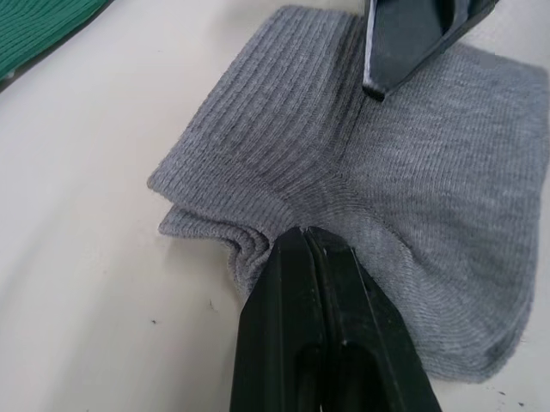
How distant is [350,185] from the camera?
9.8cm

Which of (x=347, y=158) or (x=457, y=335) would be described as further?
(x=347, y=158)

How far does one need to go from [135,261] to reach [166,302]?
0.02 meters

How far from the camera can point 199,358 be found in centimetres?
9.3

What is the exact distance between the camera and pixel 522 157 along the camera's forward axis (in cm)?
8.9

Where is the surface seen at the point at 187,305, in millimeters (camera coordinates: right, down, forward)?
(-26, 30, 100)

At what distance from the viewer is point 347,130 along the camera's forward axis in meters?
0.10

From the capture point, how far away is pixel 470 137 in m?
0.09

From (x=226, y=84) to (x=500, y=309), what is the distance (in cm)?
9.1

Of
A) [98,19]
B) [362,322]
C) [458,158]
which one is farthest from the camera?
[98,19]

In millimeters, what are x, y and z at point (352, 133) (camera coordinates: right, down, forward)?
(23, -21, 101)

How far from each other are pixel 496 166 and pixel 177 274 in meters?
0.09

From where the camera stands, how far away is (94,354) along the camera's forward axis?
0.320 ft

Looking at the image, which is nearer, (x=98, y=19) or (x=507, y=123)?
(x=507, y=123)

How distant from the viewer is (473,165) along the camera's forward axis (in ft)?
0.29

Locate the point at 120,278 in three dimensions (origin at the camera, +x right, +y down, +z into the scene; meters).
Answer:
(-0.049, 0.024, 0.107)

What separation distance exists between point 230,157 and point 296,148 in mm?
19

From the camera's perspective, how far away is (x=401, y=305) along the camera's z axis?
3.09 inches

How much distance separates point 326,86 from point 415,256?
2.16 inches

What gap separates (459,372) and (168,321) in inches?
3.00

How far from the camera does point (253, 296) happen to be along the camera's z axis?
73mm

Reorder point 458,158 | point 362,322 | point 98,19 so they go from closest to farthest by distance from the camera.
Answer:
1. point 362,322
2. point 458,158
3. point 98,19
